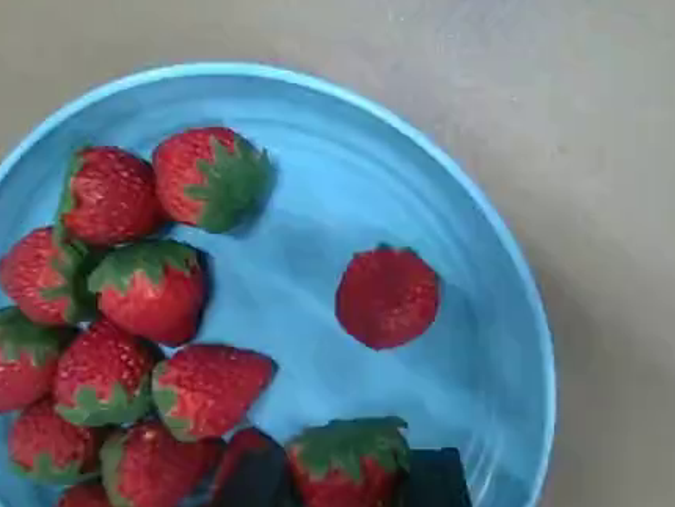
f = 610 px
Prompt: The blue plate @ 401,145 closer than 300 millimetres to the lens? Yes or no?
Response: yes

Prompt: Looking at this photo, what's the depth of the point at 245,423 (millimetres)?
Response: 213 millimetres

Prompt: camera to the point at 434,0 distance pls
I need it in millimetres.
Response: 186 millimetres

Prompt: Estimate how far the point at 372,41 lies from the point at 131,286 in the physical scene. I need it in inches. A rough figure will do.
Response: 4 inches

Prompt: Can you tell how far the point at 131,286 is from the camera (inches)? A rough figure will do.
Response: 7 inches

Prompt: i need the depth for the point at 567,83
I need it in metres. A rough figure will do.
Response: 0.18 metres

